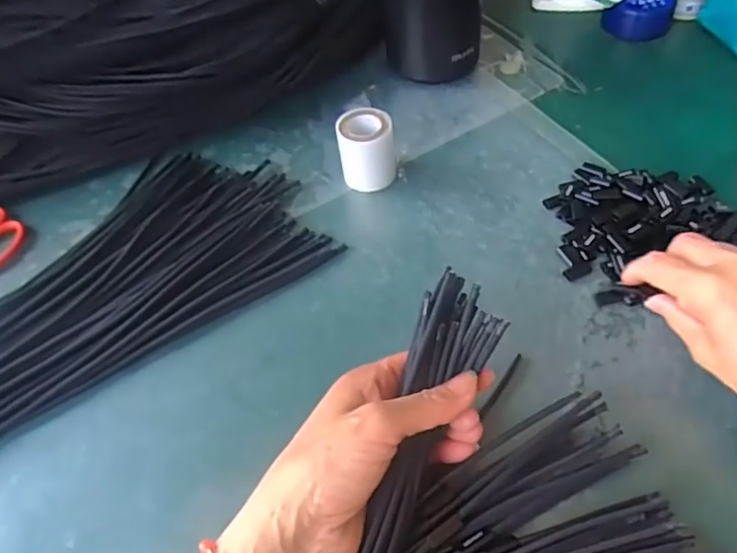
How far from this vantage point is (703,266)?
1.042ft

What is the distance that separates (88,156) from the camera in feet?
1.743

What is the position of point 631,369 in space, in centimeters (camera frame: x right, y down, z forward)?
(16.8, 5.9, 35.8)

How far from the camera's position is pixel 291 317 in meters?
0.413

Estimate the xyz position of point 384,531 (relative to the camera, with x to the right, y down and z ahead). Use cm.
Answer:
(0.8, 12.3, 28.2)

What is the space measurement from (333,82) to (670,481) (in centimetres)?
45.3

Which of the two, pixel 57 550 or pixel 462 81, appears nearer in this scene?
pixel 57 550

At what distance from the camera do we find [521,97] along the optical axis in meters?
0.543

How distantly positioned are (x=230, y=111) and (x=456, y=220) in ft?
0.780

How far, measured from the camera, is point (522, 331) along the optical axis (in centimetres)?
38.1

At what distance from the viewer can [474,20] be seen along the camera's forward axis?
21.57 inches

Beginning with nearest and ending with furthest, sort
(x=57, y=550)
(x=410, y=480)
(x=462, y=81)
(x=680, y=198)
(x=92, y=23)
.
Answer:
(x=410, y=480)
(x=57, y=550)
(x=680, y=198)
(x=92, y=23)
(x=462, y=81)

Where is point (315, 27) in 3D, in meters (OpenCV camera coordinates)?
(-0.049, -0.234, 0.552)

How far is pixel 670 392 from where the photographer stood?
1.129 feet

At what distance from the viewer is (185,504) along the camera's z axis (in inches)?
13.39

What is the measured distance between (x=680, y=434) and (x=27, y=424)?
0.398 m

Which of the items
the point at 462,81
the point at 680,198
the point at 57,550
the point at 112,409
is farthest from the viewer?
the point at 462,81

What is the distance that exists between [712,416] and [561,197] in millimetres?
192

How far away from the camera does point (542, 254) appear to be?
421 mm

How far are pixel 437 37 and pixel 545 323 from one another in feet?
1.020

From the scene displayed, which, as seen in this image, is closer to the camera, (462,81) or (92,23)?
(92,23)

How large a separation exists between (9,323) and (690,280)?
0.432m

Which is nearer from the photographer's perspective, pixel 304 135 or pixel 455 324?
pixel 455 324
